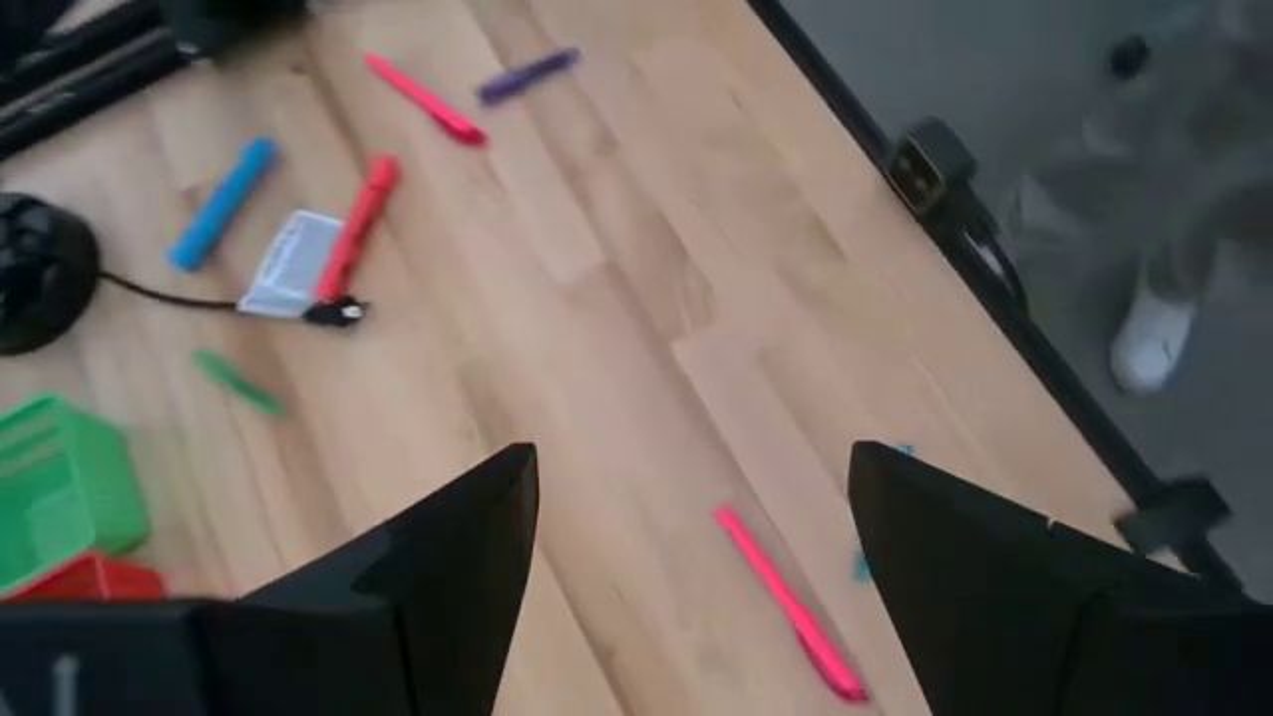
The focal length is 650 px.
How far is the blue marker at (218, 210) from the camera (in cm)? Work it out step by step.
True size ≈ 12.0 cm
Endpoints: (179, 267), (268, 140)
Size in the image = sqrt((268 - 179)^2 + (267 - 140)^2) = 155 px
Distance = focal length * true size / size in the image = 650 * 12.0 / 155 = 50.3 cm
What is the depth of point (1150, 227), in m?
0.457
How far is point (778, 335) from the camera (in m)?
0.443
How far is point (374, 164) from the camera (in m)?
0.507
